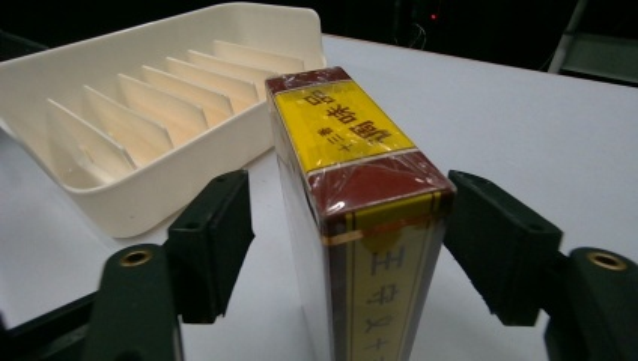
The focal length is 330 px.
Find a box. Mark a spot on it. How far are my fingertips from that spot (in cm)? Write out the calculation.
Where the fingertips would meet: at (344, 199), depth ≈ 11.2 cm
Box: at (354, 187), depth ≈ 5.4 cm
Ahead = object depth - fingertip depth = 5.4 - 11.2 = -5.8 cm
Right of the fingertips ≈ -0.3 cm
Down from the fingertips ≈ -0.5 cm
Distance = sqrt(ahead^2 + right^2 + down^2) = sqrt((-5.8)^2 + (-0.3)^2 + (-0.5)^2) = 5.8 cm
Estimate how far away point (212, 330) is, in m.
0.17
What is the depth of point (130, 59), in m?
0.28
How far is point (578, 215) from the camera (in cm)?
20.6
